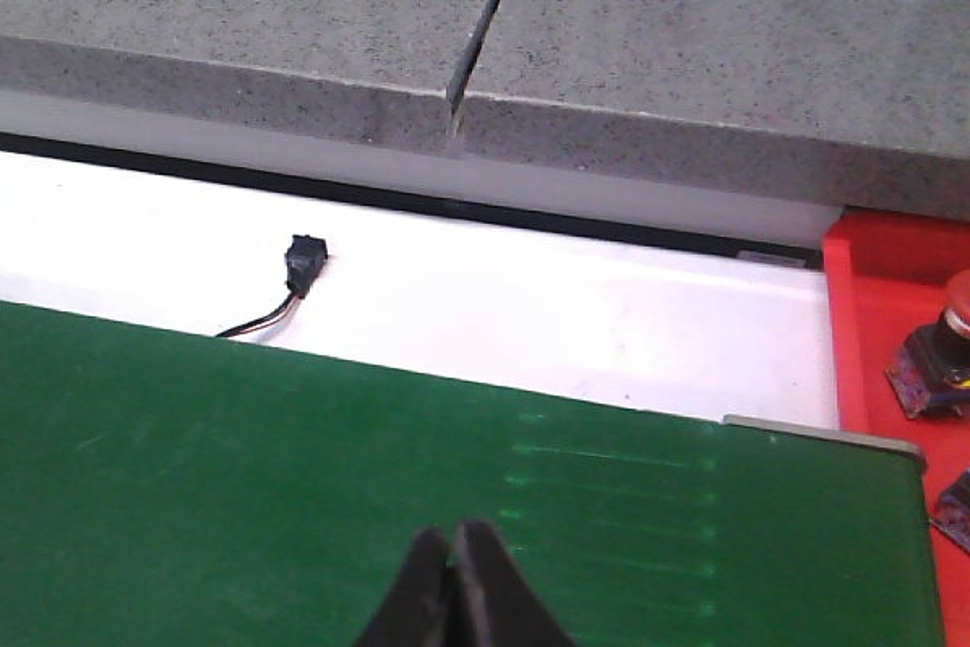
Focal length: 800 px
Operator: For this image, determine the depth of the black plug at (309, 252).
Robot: It's roughly 0.473 metres from the lens.
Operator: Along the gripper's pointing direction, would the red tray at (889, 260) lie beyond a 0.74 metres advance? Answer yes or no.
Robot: no
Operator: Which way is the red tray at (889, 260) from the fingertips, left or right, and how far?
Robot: 0.244 metres right or so.
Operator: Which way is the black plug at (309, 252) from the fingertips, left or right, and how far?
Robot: Roughly 0.087 metres left for the black plug at (309, 252).
